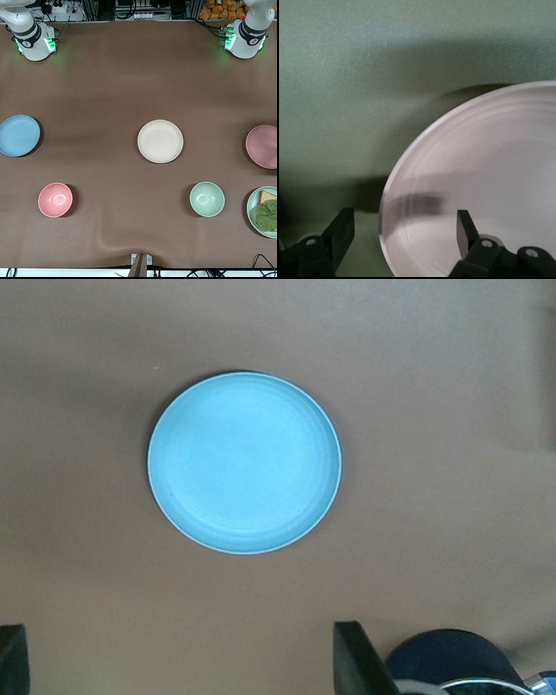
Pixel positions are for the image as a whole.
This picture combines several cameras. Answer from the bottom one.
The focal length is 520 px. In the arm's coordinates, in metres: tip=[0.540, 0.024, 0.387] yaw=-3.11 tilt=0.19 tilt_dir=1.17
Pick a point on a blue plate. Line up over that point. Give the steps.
Blue plate: pixel (244, 463)
Spot straight below the gripper: (232, 393)
Gap right in the image ≈ 0.013 m
Gap up in the image ≈ -0.075 m
Image right, in the arm's axes = (cos(yaw), sin(yaw)) = (cos(-3.11), sin(-3.11)) = (-1.000, -0.032)
Image up, in the arm's axes = (-sin(yaw), cos(yaw)) = (0.032, -1.000)
Move = gap right · image right + gap up · image up = 0.013 · (-1.000, -0.032) + (-0.075) · (0.032, -1.000) = (-0.015, 0.075) m
New position = tip + move = (0.540, 0.024) + (-0.015, 0.075) = (0.525, 0.099) m
Distance to move = √((-0.015)² + 0.075²) = 0.076 m
Lined up already (within 0.02 m)? 0.076 ≥ 0.02, so no
